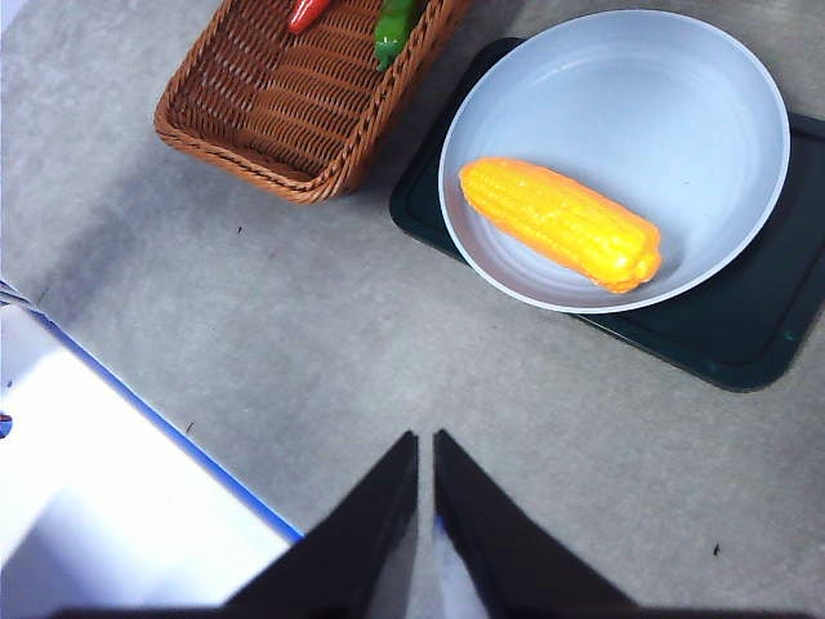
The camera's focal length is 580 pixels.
The maximum extent of the corn @ column 560, row 218 is roughly 13.1 centimetres.
The distance from the camera to the brown wicker basket @ column 288, row 110 is 47.5 centimetres.
For the corn @ column 560, row 218, the width is 4.4 centimetres.
Relative to the camera, the green pepper @ column 391, row 29 sits at a depth of 41.5 centimetres.
